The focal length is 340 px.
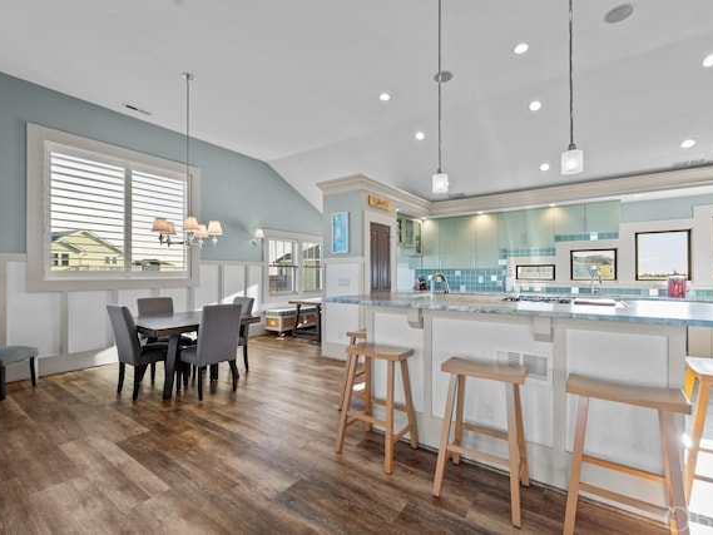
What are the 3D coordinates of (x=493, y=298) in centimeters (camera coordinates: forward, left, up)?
(262, -109, -25)

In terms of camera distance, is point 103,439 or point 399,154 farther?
point 399,154

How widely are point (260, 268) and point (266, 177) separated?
5.90ft

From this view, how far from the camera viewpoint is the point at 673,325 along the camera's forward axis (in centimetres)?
150

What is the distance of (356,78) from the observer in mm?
3533

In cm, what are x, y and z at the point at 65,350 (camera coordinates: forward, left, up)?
(424, 354, -101)

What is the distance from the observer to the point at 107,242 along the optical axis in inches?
183

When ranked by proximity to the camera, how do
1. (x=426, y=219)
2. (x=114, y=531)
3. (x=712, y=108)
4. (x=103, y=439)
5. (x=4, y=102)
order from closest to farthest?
(x=114, y=531) → (x=103, y=439) → (x=712, y=108) → (x=4, y=102) → (x=426, y=219)

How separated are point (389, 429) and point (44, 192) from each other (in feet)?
15.7

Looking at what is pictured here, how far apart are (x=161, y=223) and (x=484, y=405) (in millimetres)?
3507

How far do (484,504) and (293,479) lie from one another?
106 cm

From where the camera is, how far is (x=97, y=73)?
12.2ft

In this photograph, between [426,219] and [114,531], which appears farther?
[426,219]

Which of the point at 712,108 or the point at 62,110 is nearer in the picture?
the point at 712,108

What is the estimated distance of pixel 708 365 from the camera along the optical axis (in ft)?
6.01

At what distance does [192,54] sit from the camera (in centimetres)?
330

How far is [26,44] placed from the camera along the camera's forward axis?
330 centimetres

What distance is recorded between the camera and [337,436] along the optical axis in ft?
7.55

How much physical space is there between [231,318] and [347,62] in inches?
109

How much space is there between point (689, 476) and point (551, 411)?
68 cm

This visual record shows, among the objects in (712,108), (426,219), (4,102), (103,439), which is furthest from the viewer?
(426,219)

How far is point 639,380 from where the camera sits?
164 centimetres

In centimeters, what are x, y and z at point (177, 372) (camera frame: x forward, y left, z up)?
(350, 182, -107)
